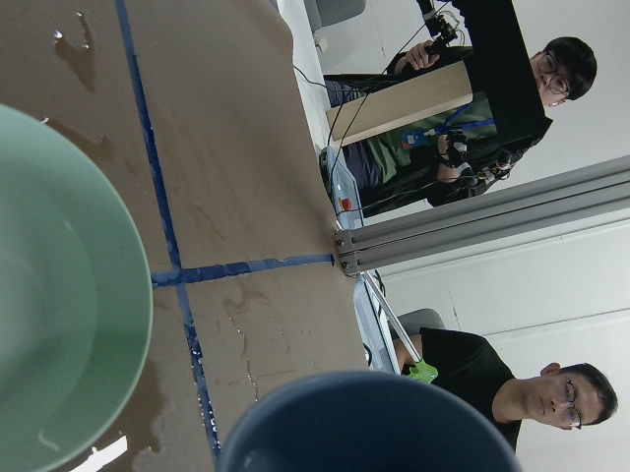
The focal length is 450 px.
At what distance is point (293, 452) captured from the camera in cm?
17.5

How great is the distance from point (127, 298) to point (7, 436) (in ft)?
0.217

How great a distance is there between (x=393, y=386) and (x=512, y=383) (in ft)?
4.909

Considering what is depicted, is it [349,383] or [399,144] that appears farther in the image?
[399,144]

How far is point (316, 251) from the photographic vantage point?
1.886 ft

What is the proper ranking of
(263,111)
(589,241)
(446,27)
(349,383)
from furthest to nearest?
(589,241) → (446,27) → (263,111) → (349,383)

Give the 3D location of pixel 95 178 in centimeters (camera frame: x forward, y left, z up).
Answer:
(18.7, 9.1, 2.3)

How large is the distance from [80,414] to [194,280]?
15.3cm

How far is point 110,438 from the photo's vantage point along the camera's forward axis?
0.696ft

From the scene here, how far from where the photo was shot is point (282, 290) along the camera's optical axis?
442 millimetres

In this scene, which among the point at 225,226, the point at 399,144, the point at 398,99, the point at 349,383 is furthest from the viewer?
the point at 399,144

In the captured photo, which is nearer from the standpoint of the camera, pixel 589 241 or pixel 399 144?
pixel 399 144

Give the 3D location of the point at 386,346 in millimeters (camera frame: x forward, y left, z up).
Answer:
(1110, -171, -274)

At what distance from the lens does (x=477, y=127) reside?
1.592 m

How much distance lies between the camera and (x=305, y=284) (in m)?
0.507

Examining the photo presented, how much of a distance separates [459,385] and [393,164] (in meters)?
0.776

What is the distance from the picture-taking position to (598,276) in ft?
7.523

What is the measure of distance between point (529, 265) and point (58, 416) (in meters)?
2.541

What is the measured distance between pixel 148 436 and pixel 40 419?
0.287ft

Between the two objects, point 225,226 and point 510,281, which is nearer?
point 225,226

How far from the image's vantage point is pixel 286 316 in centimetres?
43.9

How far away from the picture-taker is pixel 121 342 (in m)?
0.188

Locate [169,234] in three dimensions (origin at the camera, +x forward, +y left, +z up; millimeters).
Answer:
(298, 96, 0)
